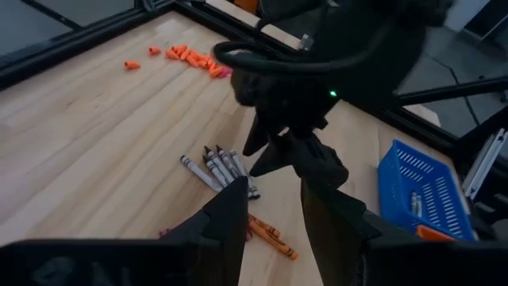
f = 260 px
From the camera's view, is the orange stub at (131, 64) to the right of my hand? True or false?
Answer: false
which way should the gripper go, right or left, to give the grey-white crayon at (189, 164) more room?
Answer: right
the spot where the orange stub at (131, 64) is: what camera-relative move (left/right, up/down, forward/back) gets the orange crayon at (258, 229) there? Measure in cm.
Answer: left 20.3 cm, up 22.9 cm, forward 10.9 cm
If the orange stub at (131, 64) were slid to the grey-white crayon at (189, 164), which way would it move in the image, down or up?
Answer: down
